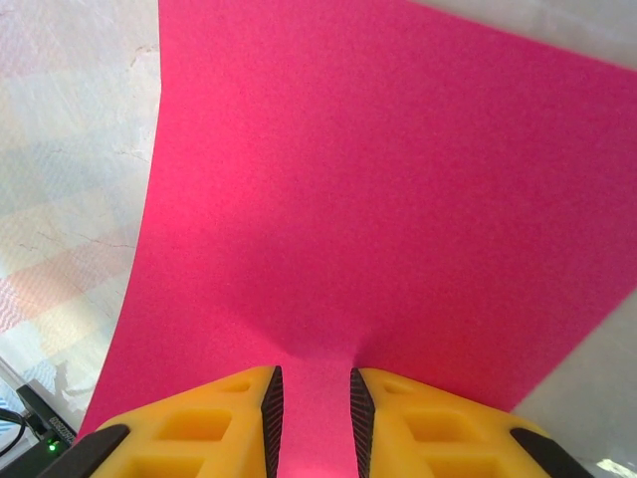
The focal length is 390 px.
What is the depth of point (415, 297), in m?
0.072
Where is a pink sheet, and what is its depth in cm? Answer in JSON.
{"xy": [392, 188], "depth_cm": 6.5}
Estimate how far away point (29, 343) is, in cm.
31.3
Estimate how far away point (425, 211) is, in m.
0.064
